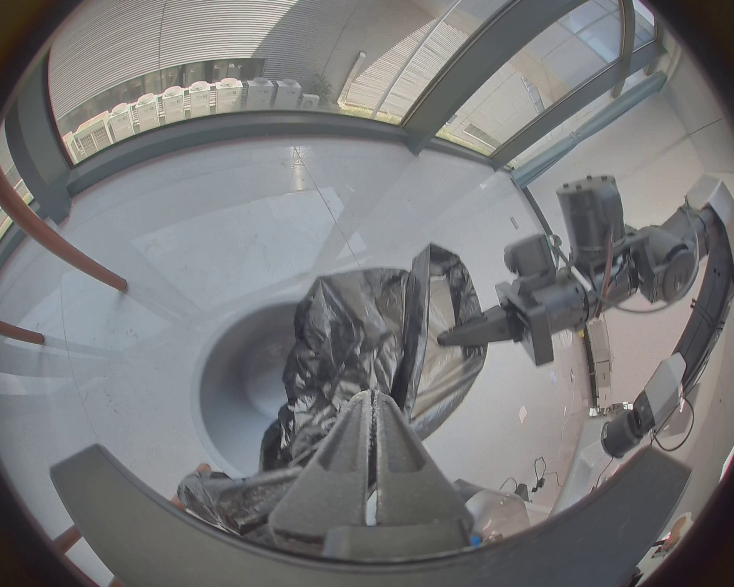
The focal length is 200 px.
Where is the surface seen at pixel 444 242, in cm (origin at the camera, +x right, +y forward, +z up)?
(32.4, 79.4, 21.4)

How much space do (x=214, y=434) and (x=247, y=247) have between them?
0.404 m

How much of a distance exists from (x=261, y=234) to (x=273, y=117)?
0.463 m

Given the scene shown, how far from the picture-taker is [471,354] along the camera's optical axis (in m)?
0.184

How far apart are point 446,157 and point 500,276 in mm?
873

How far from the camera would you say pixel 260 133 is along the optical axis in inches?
20.05

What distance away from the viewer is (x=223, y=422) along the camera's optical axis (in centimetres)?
16.1

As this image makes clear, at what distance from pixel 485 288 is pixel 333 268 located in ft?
2.353

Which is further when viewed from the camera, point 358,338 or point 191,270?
point 191,270

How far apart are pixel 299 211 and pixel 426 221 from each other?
507mm

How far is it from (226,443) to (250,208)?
511 mm

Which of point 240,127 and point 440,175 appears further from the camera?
point 440,175

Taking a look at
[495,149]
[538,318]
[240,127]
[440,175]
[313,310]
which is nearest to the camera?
[538,318]

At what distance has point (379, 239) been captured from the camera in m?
0.623

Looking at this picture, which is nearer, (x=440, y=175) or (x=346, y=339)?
(x=346, y=339)

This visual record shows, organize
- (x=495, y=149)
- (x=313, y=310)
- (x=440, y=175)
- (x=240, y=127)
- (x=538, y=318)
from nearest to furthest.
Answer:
(x=538, y=318) < (x=313, y=310) < (x=240, y=127) < (x=440, y=175) < (x=495, y=149)

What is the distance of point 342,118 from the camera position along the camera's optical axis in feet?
2.191

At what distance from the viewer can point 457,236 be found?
0.856 meters

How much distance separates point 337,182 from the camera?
0.616 meters

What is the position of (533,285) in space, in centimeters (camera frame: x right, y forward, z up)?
(14.2, 14.0, 0.7)

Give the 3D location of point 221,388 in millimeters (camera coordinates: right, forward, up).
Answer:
(-160, 177, -104)

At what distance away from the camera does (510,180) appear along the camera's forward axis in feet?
6.778

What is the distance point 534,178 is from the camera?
75.16 inches
